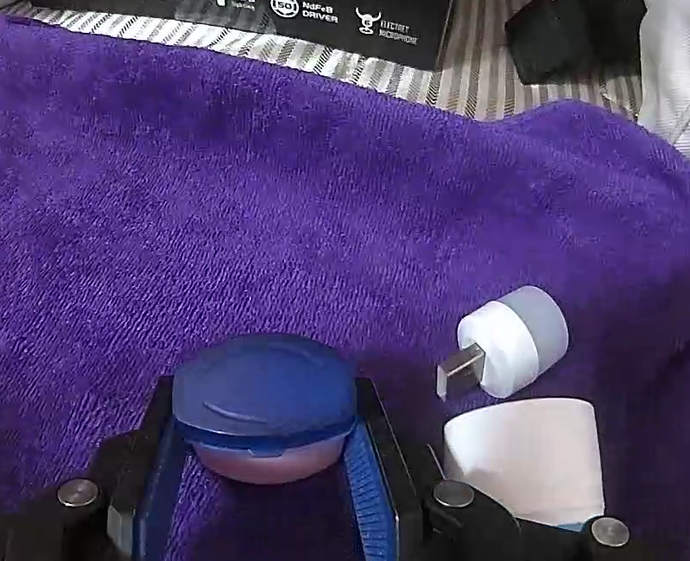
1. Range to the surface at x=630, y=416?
13 centimetres
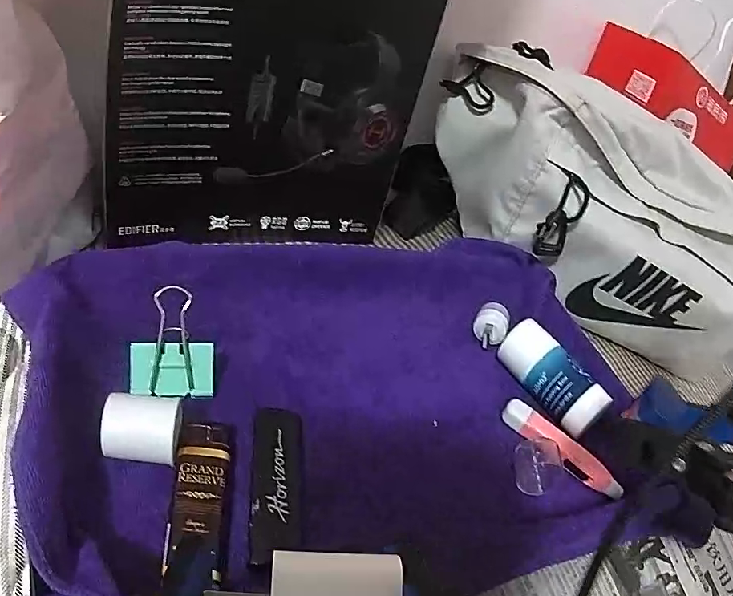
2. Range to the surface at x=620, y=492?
25 centimetres
